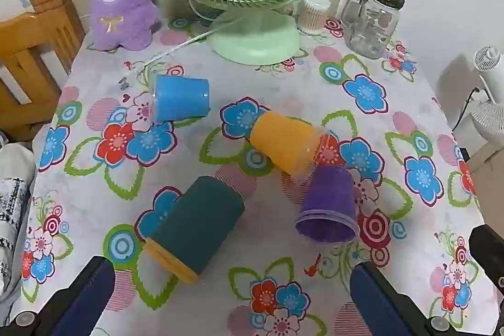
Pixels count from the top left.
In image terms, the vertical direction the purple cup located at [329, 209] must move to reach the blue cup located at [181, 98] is up.
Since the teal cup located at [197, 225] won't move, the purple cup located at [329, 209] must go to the left in the image to meet it.
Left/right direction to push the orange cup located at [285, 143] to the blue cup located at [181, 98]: left.
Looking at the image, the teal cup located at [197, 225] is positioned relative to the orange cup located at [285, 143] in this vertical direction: down.
